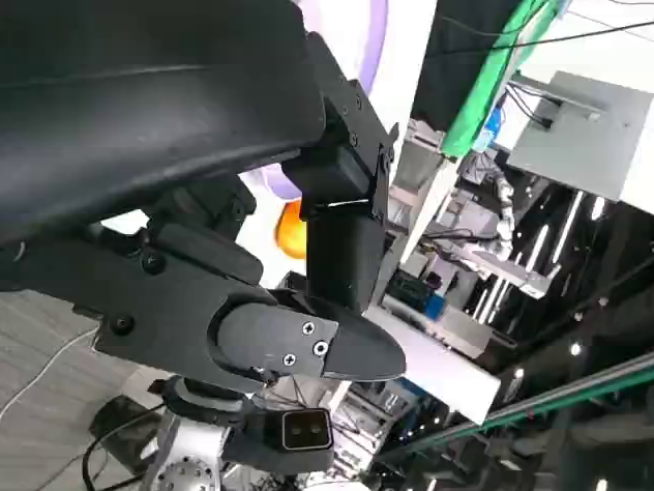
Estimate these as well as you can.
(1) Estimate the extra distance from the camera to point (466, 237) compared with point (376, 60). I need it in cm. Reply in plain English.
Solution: Around 198 cm, I think.
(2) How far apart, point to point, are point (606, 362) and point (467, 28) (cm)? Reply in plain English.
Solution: approx 386 cm
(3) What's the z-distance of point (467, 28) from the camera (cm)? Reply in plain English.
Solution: About 79 cm from the camera.
